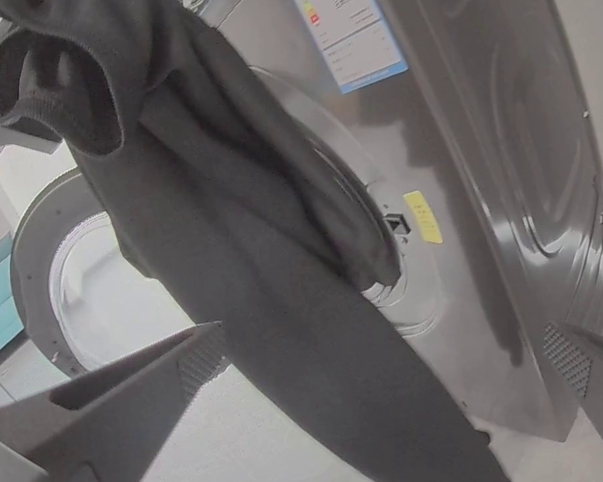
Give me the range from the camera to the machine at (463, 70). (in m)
~0.20 m.
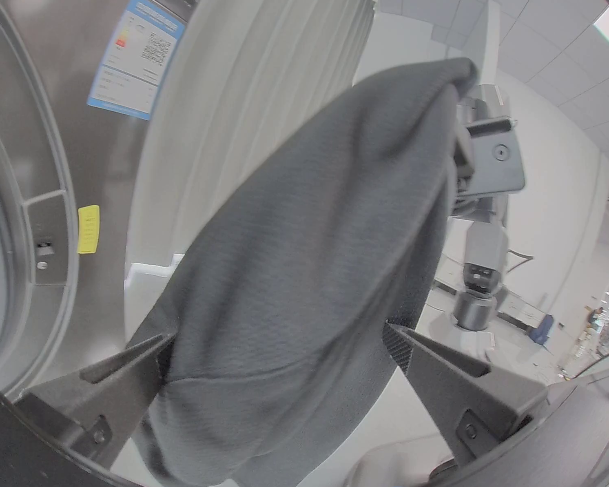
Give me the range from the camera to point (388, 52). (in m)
~1.84 m.
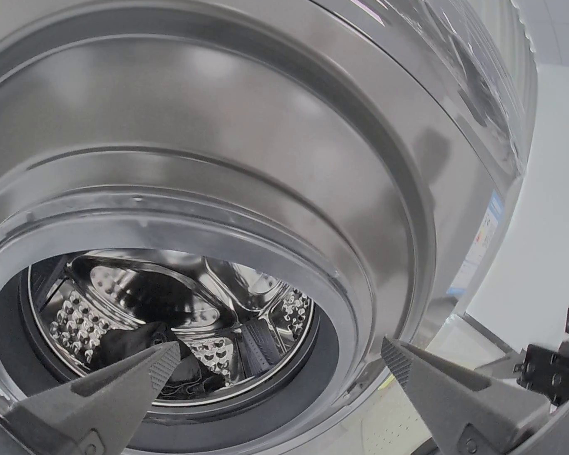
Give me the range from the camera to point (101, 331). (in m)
~0.30 m.
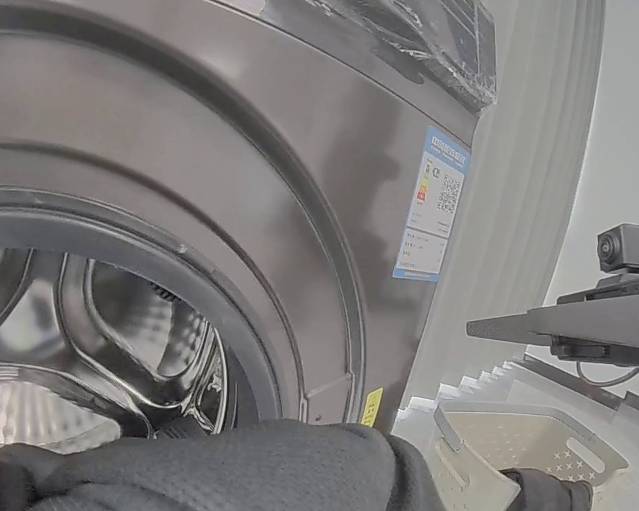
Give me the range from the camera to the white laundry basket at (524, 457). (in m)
~0.70 m.
